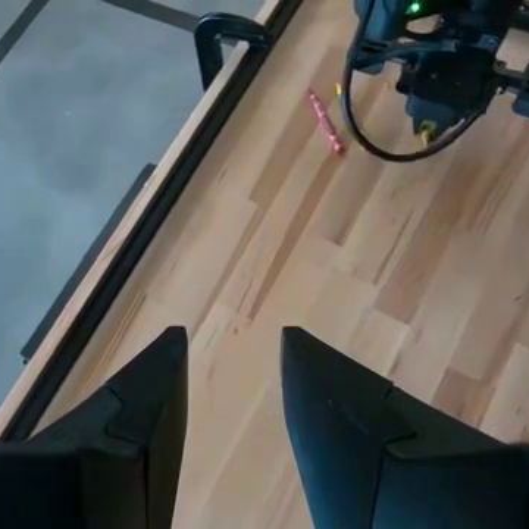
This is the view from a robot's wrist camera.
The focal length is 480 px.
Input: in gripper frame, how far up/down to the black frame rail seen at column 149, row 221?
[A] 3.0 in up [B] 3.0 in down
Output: B
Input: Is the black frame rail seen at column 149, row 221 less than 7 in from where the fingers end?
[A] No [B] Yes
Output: A
